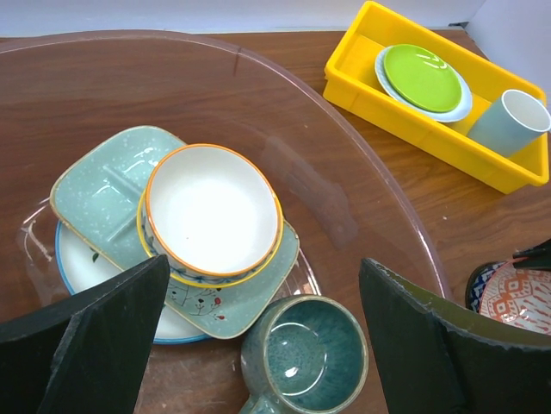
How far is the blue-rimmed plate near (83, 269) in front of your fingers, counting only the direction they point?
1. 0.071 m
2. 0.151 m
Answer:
1
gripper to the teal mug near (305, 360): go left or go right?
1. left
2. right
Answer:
2
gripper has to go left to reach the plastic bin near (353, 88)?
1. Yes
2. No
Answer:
2
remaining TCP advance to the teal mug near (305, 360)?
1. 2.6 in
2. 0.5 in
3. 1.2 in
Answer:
3
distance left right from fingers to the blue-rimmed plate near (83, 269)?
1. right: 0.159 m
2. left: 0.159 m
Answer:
2
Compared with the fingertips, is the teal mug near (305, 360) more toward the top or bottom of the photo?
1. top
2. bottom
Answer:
2
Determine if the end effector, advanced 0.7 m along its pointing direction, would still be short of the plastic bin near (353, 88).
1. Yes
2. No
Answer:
2
